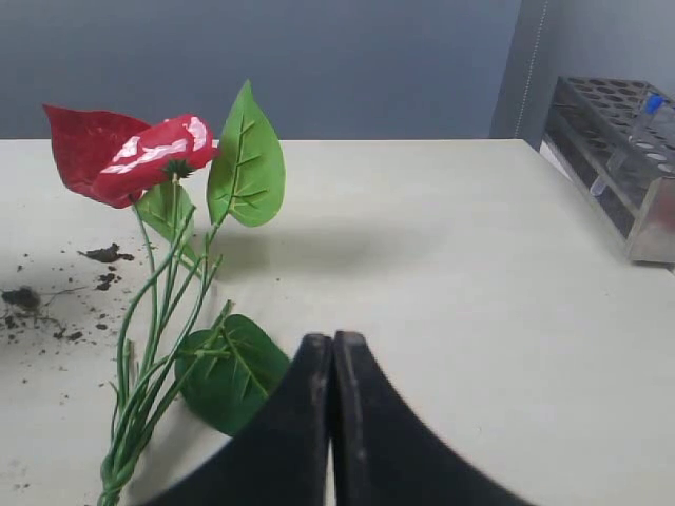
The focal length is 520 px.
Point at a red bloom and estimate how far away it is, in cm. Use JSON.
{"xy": [111, 155], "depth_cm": 45.0}
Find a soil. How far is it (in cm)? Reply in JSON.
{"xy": [107, 255], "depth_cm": 47.4}
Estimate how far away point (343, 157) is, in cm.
67.1
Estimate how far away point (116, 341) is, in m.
0.385
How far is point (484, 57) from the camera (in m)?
1.009
